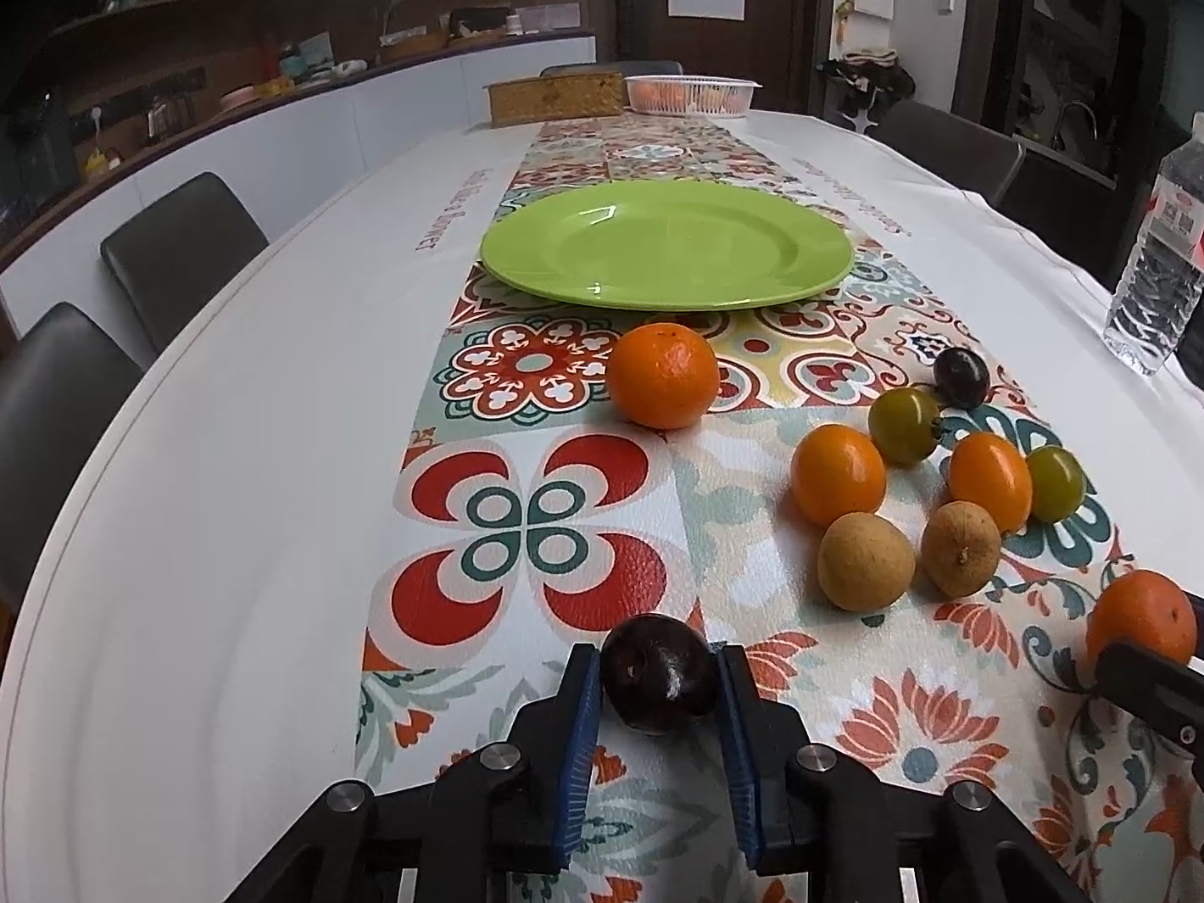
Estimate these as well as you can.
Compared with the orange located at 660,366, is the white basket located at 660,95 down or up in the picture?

up

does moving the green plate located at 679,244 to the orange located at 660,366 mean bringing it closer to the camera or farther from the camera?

closer

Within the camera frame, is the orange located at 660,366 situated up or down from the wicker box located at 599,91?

down

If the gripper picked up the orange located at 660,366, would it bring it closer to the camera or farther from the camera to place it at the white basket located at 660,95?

farther

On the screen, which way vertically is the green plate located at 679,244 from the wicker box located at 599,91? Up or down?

down

